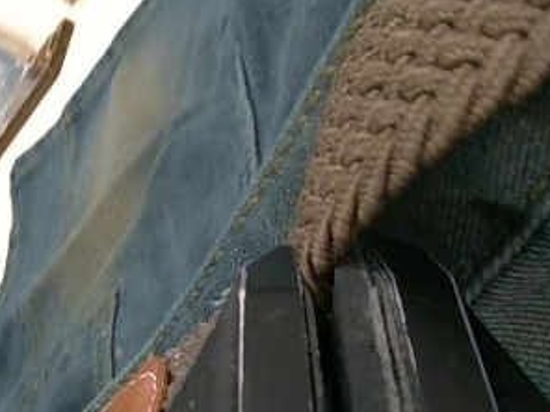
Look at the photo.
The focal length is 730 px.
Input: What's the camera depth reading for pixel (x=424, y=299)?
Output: 72 millimetres
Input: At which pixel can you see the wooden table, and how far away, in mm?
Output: No wooden table in this image
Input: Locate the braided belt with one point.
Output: (x=513, y=41)
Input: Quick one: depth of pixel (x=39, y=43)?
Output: 770 millimetres
